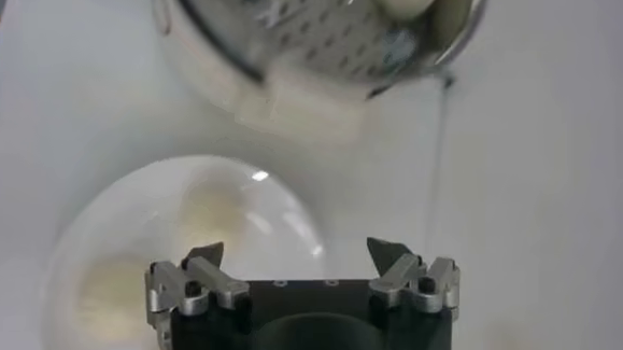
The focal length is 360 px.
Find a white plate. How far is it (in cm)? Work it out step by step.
Position in the image: (126, 233)
Opposite edges: (43, 311), (291, 195)
Span in the image = √((291 − 43)² + (311 − 195)²) = 274 px
Physical span ≈ 29.1 cm
Depth = focal length × physical span / span in the image = 360 × 29.1 / 274 = 38.2 cm
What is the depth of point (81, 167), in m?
0.376
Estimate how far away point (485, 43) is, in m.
0.565
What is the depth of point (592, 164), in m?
0.538
